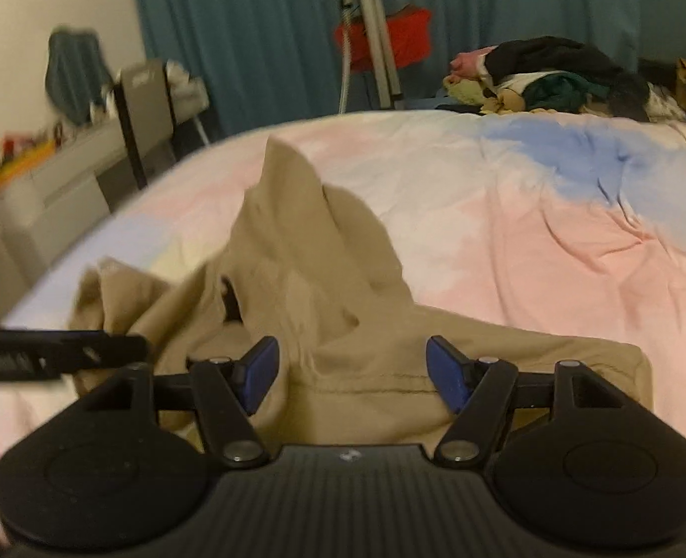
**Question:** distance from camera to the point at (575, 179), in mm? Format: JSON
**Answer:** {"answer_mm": 361}

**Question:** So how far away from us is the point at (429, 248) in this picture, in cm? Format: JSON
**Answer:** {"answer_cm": 32}

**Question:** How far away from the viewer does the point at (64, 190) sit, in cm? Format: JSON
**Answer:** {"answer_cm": 101}

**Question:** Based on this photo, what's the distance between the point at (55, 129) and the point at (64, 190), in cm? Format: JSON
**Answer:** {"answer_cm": 43}

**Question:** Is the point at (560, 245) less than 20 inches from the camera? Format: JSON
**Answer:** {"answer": true}

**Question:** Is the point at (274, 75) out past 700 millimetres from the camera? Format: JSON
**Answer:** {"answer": true}

